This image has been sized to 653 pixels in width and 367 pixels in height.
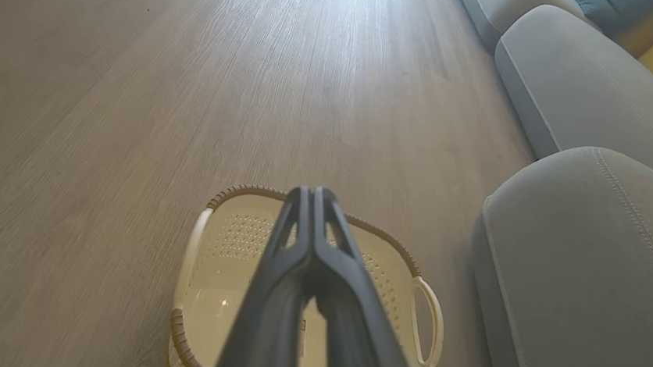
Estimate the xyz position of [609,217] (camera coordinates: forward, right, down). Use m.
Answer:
(0.538, 0.395, 0.048)

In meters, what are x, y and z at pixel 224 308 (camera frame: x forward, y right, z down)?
(0.515, -0.134, 0.163)

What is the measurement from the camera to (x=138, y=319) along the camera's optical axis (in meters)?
0.47

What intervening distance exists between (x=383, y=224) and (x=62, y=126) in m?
0.58

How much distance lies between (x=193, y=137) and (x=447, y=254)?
560 millimetres

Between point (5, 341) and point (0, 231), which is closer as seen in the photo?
point (5, 341)

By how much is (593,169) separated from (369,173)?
0.41 metres

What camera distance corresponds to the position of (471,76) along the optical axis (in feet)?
4.93

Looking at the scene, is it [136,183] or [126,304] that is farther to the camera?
[136,183]

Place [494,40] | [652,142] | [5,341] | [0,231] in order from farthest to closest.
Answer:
[494,40] > [652,142] > [0,231] > [5,341]

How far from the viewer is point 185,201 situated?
1.960ft

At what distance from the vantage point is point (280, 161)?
2.447ft

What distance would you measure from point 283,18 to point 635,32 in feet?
5.23

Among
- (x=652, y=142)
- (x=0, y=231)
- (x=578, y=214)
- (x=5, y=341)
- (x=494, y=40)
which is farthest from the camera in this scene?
(x=494, y=40)

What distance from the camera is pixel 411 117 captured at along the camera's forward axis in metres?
1.09

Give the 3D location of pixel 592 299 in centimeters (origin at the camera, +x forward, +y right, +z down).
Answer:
(50.7, 34.5, 15.1)

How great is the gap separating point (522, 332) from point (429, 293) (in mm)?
203

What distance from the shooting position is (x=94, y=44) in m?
0.71

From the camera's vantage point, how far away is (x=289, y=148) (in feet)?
2.56

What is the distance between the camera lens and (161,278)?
0.51 meters

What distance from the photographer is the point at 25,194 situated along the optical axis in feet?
1.64

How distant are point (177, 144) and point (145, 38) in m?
0.29

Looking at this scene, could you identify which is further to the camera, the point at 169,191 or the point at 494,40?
the point at 494,40
